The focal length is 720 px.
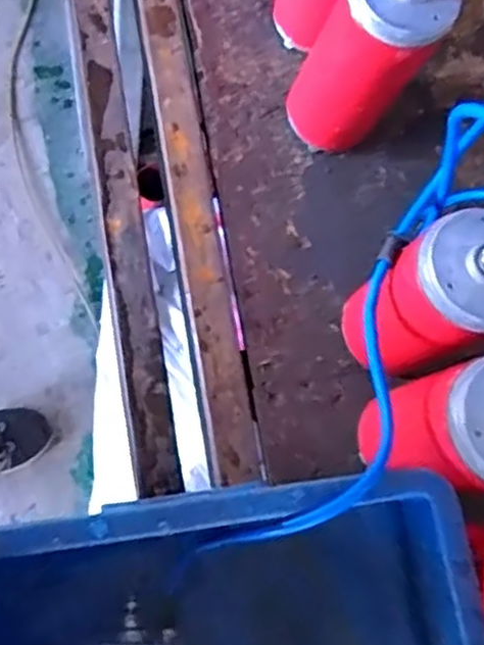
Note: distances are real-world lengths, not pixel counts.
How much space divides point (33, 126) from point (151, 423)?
3.364ft

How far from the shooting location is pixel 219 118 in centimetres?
61.9

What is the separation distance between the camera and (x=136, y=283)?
0.580 m

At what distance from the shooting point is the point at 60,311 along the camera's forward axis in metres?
1.345

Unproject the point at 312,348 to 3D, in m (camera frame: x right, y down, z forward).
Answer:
(0.055, 0.020, 0.592)

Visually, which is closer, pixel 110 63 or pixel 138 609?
pixel 138 609

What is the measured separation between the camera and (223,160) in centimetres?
61.3

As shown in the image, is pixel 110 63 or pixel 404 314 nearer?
pixel 404 314

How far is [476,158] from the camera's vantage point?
650 millimetres

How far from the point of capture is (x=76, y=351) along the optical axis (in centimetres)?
133.0

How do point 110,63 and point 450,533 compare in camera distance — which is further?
point 110,63

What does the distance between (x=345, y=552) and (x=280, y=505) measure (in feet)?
0.354

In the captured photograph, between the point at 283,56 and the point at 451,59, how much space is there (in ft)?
0.500

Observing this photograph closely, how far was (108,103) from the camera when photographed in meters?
0.597

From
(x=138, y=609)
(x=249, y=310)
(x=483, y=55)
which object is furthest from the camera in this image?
(x=483, y=55)

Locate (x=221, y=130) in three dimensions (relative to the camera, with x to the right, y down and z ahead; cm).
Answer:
(-1.9, -16.8, 61.8)

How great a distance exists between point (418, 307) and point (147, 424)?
0.709ft

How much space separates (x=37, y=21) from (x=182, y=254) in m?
1.096

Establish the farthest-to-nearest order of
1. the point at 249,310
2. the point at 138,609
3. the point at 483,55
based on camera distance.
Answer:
the point at 483,55, the point at 249,310, the point at 138,609

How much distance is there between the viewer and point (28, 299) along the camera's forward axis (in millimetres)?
1347

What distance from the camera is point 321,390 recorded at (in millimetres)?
586

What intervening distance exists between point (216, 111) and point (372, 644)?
16.68 inches

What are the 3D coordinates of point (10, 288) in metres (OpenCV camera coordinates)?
(-0.447, -0.066, 1.344)
